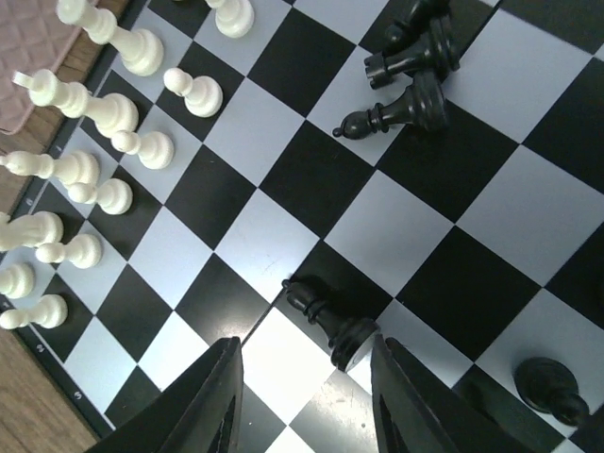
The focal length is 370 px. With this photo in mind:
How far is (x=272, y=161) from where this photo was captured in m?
0.14

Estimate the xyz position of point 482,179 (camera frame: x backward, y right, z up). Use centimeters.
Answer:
(-11.8, 5.9, 1.5)

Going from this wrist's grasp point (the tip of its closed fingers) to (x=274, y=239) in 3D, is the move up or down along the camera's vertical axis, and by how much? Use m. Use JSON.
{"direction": "up", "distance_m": 0.030}

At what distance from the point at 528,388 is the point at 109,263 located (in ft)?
0.55

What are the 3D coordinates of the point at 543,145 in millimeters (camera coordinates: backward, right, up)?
(-112, 75, 25)

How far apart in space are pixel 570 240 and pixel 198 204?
13.0 cm

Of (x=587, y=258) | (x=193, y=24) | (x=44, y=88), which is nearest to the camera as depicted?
(x=587, y=258)

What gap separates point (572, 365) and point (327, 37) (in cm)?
13.5

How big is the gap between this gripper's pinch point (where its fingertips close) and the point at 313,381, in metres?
0.04

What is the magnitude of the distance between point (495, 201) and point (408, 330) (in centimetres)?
5.1

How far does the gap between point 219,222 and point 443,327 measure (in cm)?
9.1

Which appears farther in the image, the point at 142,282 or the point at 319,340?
the point at 142,282

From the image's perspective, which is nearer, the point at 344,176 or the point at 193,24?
the point at 344,176

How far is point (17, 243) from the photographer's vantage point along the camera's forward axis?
0.523ft

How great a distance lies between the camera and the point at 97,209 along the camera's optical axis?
0.17m

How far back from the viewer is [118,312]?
0.538ft

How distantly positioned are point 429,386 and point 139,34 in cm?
16.4

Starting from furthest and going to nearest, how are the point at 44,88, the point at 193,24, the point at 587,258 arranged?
the point at 193,24 → the point at 44,88 → the point at 587,258

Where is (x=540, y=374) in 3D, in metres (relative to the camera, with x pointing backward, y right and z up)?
(-0.105, 0.069, -0.042)

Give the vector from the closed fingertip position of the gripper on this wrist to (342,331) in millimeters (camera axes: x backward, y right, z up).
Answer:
(-19, 11, 2)

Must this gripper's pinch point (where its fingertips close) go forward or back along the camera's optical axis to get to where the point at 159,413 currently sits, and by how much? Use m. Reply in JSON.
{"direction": "back", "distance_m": 0.038}

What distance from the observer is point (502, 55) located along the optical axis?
0.383 feet

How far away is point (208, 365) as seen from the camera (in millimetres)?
74

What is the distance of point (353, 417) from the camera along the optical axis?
0.423ft

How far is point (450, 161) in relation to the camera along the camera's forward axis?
0.396ft

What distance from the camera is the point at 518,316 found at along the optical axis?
0.11 m

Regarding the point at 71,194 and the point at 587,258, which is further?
the point at 71,194
